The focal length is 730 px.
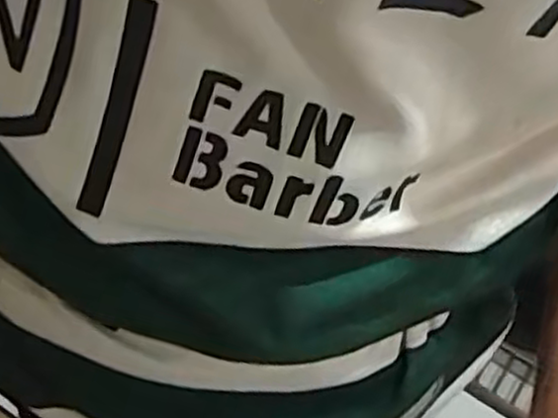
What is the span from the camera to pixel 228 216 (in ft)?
0.78

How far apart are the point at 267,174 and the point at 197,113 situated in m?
0.03

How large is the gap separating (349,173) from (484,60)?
0.05 m

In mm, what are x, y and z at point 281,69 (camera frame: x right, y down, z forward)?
(0, -38, 213)

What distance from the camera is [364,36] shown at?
0.20 metres

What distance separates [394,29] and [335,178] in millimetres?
50

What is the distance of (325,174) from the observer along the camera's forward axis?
230 mm

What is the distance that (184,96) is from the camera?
222 mm

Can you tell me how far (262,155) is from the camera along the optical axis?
0.752 feet

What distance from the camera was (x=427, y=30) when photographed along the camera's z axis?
202mm

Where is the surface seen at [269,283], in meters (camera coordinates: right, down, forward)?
(-0.004, 0.028, 0.271)

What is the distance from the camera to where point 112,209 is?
238mm

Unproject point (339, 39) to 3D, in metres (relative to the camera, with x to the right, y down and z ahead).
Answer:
(0.015, -0.043, 0.199)

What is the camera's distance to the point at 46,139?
230 mm

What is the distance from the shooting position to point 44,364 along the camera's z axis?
558mm
